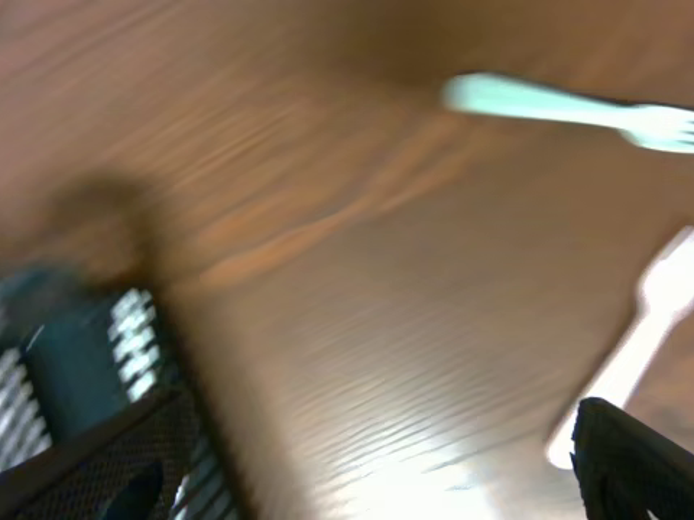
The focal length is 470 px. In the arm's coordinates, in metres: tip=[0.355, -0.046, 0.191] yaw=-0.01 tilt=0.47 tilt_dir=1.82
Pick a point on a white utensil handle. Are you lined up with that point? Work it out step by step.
White utensil handle: pixel (613, 383)
Where the gripper would land: (422, 322)
Offset right in the picture ~ 0.115 m
Offset up in the picture ~ -0.034 m
Picture right, in the arm's axes = (cos(yaw), sin(yaw)) = (cos(-0.01), sin(-0.01)) = (1.000, -0.010)
Picture up, in the arm's axes = (-sin(yaw), cos(yaw)) = (0.010, 1.000)
Move = offset right * picture right + offset up * picture up = 0.115 * (1.000, -0.010) + (-0.034) * (0.010, 1.000) = (0.115, -0.035) m
New position = tip + move = (0.355, -0.046) + (0.115, -0.035) = (0.470, -0.081) m
Distance to move = sqrt(0.115**2 + (-0.035)**2) = 0.120 m
Lined up (within 0.02 m)? 0.120 >= 0.02, so no
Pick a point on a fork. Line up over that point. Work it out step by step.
Fork: pixel (681, 272)
Where the gripper would land: (422, 322)
Offset right in the picture ~ 0.153 m
Offset up in the picture ~ 0.033 m
Picture right, in the arm's axes = (cos(yaw), sin(yaw)) = (cos(-0.01), sin(-0.01)) = (1.000, -0.010)
Picture up, in the arm's axes = (-sin(yaw), cos(yaw)) = (0.010, 1.000)
Move = offset right * picture right + offset up * picture up = 0.153 * (1.000, -0.010) + 0.033 * (0.010, 1.000) = (0.153, 0.031) m
New position = tip + move = (0.355, -0.046) + (0.153, 0.031) = (0.508, -0.015) m
Distance to move = sqrt(0.153**2 + 0.031**2) = 0.156 m
Lined up to begin with (within 0.02 m)? 0.156 >= 0.02, so no
